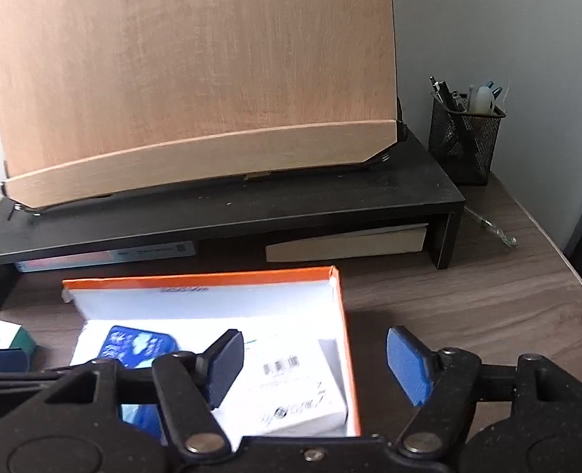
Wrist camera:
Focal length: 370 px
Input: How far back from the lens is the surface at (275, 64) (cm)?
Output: roughly 28.0 cm
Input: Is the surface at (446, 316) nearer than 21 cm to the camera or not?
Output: nope
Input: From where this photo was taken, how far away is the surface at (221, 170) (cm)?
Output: roughly 30.1 cm
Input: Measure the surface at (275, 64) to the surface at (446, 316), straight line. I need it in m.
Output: roughly 0.247 m
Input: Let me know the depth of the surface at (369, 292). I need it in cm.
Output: roughly 30.5 cm
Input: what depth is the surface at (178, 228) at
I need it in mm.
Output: roughly 270 mm
